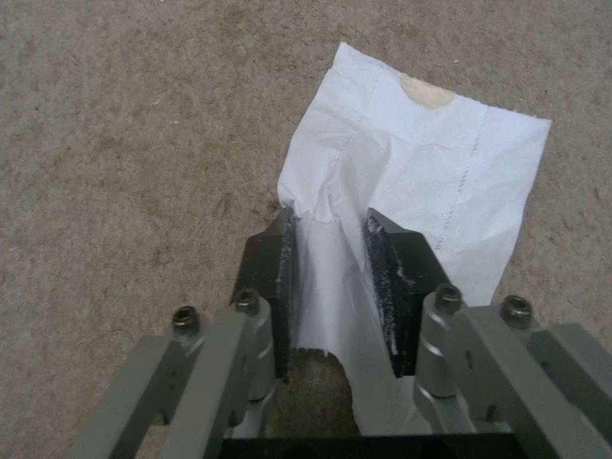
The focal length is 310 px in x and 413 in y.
camera depth of the white tissue seen at (414, 165) (mm) ... 139
shallower of pixel (427, 233) and pixel (273, 269) ... pixel (273, 269)
measured depth of pixel (498, 125) (mm) ... 141
est. distance pixel (149, 81) to the white tissue seen at (414, 165) (mm) ... 150
farther target (pixel (378, 224), pixel (480, 114)) ... pixel (480, 114)
camera-nearest of pixel (495, 215) and pixel (149, 81) ... pixel (495, 215)
